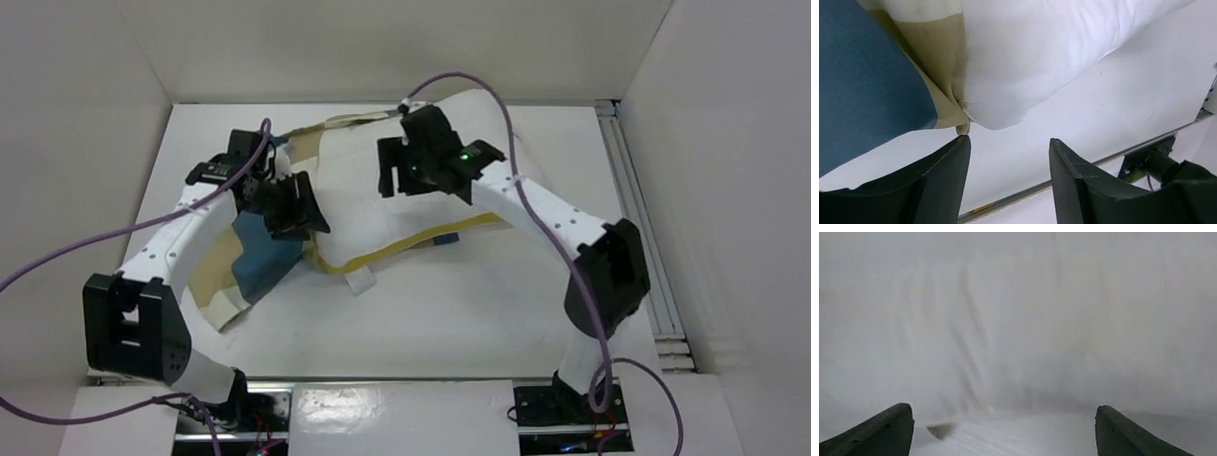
Robot, how far forward along the approach axis is the pillow at [1038, 299] from your fingertips? Give it in cm. Digits only.
11

Which way must you shift to be aligned with the pillow at [1038, 299]: left or right?
right

